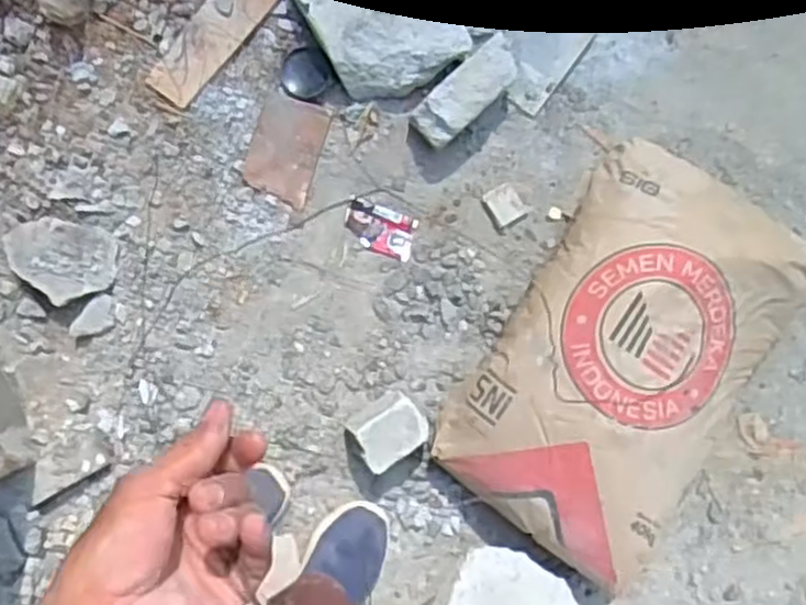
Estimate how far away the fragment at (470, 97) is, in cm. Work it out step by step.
Endpoints: (420, 134), (511, 51)
True span ≈ 18.5 cm
Span in the image = √((511 − 420)² + (134 − 51)²) = 123 px
Focal length ≈ 810 px
Depth = focal length × true span / span in the image = 810 × 18.5 / 123 = 121.8 cm
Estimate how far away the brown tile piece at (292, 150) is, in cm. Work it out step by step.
Endpoints: (300, 100), (270, 194)
True span ≈ 15.2 cm
Span in the image = √((300 − 270)² + (194 − 100)²) = 99 px
Depth = focal length × true span / span in the image = 810 × 15.2 / 99 = 124.4 cm
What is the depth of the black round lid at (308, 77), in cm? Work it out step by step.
Endpoints: (306, 46), (306, 101)
True span ≈ 8.5 cm
Span in the image = 101 − 46 = 55 px
Depth = focal length × true span / span in the image = 810 × 8.5 / 55 = 125.2 cm
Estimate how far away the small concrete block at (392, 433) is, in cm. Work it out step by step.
Endpoints: (357, 453), (420, 409)
True span ≈ 11.4 cm
Span in the image = √((420 − 357)² + (453 − 409)²) = 77 px
Depth = focal length × true span / span in the image = 810 × 11.4 / 77 = 119.9 cm
